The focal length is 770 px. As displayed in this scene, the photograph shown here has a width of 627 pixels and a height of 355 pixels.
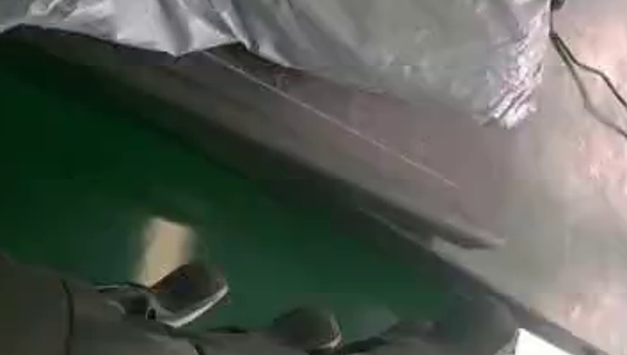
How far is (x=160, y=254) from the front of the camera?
13.20 inches

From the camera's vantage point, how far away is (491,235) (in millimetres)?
436

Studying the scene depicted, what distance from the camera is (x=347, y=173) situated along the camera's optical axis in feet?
1.102

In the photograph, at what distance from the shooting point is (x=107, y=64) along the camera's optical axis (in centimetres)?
24.8

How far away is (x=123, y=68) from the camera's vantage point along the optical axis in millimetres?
251

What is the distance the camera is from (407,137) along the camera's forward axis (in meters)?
0.370

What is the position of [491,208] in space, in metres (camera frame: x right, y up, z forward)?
(0.100, -0.017, 0.436)

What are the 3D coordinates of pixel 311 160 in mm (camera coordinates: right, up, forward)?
(-1, 7, 319)

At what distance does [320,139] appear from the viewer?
0.321m

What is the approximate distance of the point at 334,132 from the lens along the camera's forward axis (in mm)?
327

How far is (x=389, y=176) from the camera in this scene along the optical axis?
357mm
